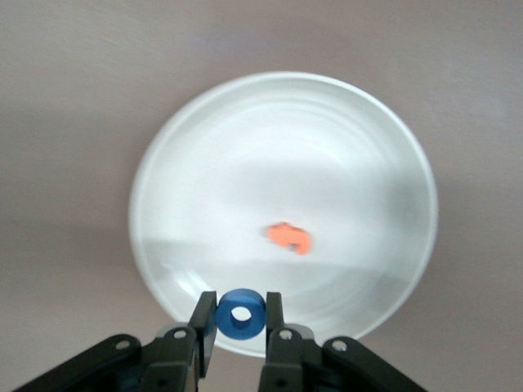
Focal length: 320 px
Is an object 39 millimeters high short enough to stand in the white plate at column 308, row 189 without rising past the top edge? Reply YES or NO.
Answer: NO.
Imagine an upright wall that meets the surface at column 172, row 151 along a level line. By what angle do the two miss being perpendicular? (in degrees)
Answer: 34
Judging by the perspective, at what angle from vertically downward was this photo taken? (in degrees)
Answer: 15
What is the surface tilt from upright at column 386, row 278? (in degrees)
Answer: 59
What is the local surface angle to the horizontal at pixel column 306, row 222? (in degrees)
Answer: 1
